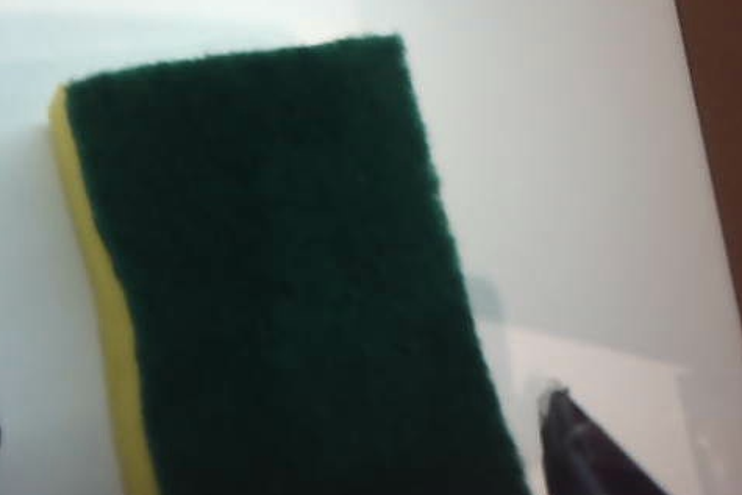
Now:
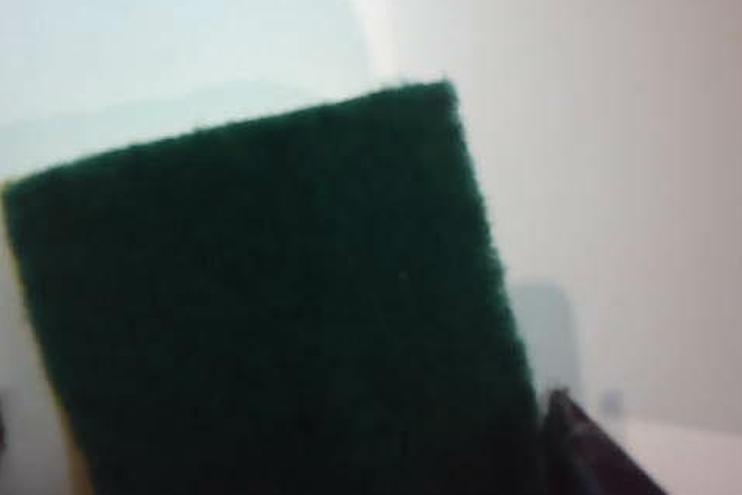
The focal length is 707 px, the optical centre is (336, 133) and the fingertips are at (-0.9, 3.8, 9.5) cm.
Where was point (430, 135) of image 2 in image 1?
[383, 74]
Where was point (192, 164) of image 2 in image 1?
[204, 81]
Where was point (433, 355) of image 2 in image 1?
[379, 234]
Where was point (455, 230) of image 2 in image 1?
[402, 148]
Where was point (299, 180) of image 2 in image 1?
[282, 100]
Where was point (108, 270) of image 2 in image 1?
[142, 148]
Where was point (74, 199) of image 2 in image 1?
[118, 97]
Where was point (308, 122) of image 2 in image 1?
[290, 57]
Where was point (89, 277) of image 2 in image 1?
[128, 152]
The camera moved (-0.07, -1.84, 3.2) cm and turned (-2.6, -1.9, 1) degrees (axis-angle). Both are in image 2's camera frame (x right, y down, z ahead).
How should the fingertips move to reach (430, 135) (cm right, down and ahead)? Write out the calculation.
In image 1: (383, 74)
Lens distortion: small
Without the rotation = (383, 74) rotated by (2.6, 1.9, -1) degrees = (406, 40)
Shift in y = 40 - 135 = -95 px
Pixels from centre = 40 - 133 = -93 px
Depth = (focal length * move down - pixels from centre * move ahead) / shift = (707 * (-1.84) - (-93) * 3.2) / (-95) = (-1300.88 - (-297.6)) / (-95) = -1003.28 / (-95) = 10.6 cm
Right of the camera = (x - centre x) * depth / focal length = (430 - 336) * 10.6 / 707 = 1.4 cm
Down from the camera = (y - centre y) * depth / focal length = (135 - 133) * 10.6 / 707 = 0.0 cm
From the fingertips = (right, down, depth) - fingertips = (1.4, 0.0, 10.6) - (-0.9, 3.8, 9.5) = (2.3, -3.8, 1.1) cm
Would closing now pinch that exact spot? no
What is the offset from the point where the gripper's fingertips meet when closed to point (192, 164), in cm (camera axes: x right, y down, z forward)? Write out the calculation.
In image 1: (204, 81)
Lens distortion: small
Without the rotation = (204, 81) rotated by (2.6, 1.9, -1) degrees = (226, 51)
Shift in y = 51 - 164 = -113 px
Pixels from centre = 51 - 133 = -82 px
Depth = (focal length * move down - pixels from centre * move ahead) / shift = (707 * (-1.84) - (-82) * 3.2) / (-113) = (-1300.88 - (-262.4)) / (-113) = -1038.48 / (-113) = 9.2 cm
Right of the camera = (x - centre x) * depth / focal length = (192 - 336) * 9.2 / 707 = -1.9 cm
Down from the camera = (y - centre y) * depth / focal length = (164 - 133) * 9.2 / 707 = 0.4 cm
From the fingertips = (right, down, depth) - fingertips = (-1.9, 0.4, 9.2) - (-0.9, 3.8, 9.5) = (-1.0, -3.4, -0.3) cm
Would closing now pinch that exact spot? no
